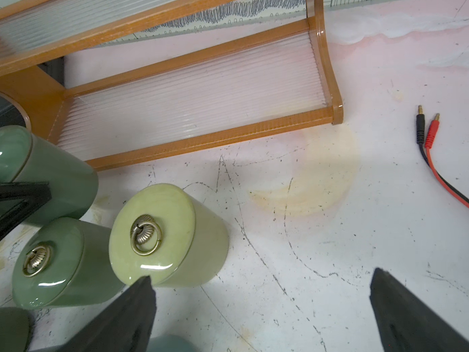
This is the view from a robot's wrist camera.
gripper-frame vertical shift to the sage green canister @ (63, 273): down 8.9 centimetres
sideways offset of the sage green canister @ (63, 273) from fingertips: left 17.7 centimetres
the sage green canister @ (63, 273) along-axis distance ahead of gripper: 7.3 centimetres
